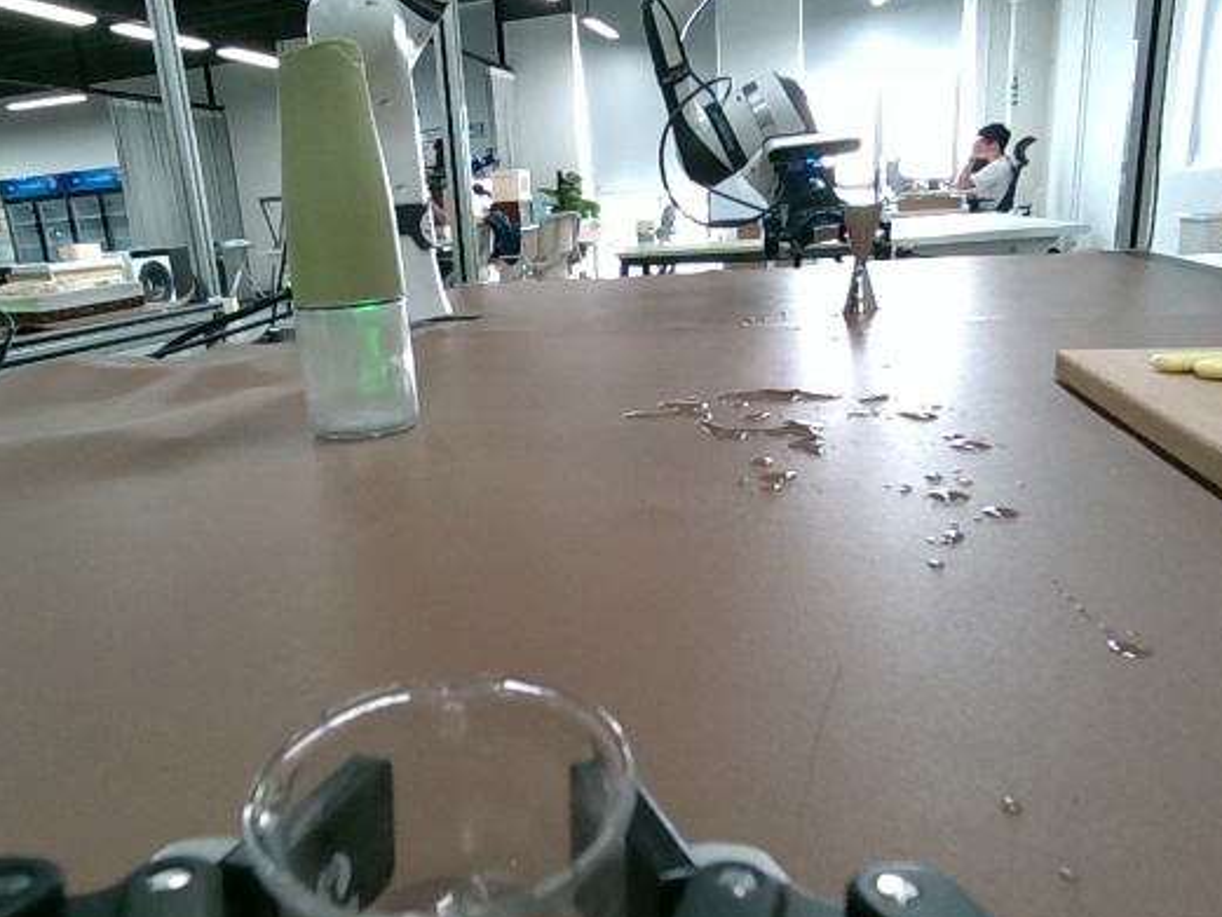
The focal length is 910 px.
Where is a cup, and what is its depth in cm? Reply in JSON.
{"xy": [437, 836], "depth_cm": 15.5}
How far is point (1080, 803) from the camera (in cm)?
19.3
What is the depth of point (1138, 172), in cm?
140.0
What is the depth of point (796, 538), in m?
0.355
